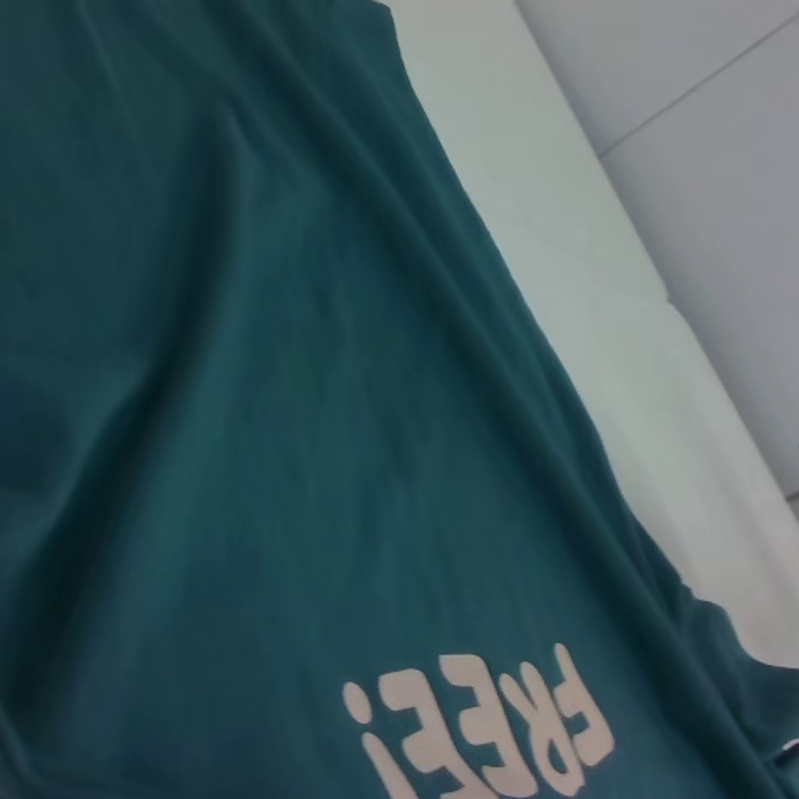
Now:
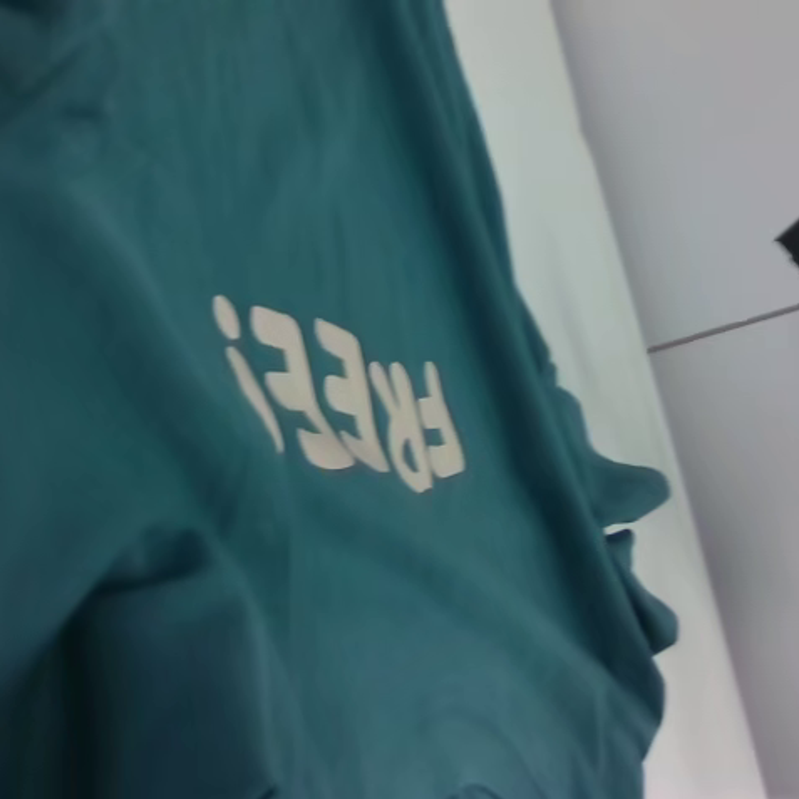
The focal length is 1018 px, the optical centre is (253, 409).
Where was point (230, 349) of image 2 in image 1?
[365, 735]
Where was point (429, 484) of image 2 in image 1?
[581, 781]
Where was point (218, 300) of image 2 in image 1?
[347, 688]
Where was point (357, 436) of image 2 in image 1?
[500, 764]
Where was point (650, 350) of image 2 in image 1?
[787, 499]
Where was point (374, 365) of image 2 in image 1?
[503, 677]
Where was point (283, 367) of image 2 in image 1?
[417, 726]
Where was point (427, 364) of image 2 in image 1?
[556, 647]
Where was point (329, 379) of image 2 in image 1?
[462, 715]
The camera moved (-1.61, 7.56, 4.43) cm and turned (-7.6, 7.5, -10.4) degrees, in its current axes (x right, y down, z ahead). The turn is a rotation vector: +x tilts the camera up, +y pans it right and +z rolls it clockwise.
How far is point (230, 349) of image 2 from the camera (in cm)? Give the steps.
In image 1: (365, 735)
Lens distortion: small
With the camera's turn undone = (365, 735) rotated by (7.6, -7.5, 10.4) degrees = (184, 594)
Disparity in y = 594 − 349 = 245 px
Pixels from centre = 594 − 409 = 185 px
Depth = (focal length × move down − pixels from centre × move ahead) ÷ disparity = (1018 × 7.56 − 185 × 4.43) ÷ 245 = (7696.08 − 819.55) ÷ 245 = 6876.53 ÷ 245 = 28.1 cm
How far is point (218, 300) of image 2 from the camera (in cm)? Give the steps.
In image 1: (347, 688)
Lens distortion: small
With the camera's turn undone = (347, 688) rotated by (7.6, -7.5, 10.4) degrees = (175, 548)
Disparity in y = 548 − 300 = 248 px
Pixels from centre = 548 − 409 = 139 px
Depth = (focal length × move down − pixels from centre × move ahead) ÷ disparity = (1018 × 7.56 − 139 × 4.43) ÷ 248 = (7696.08 − 615.77) ÷ 248 = 7080.31 ÷ 248 = 28.5 cm
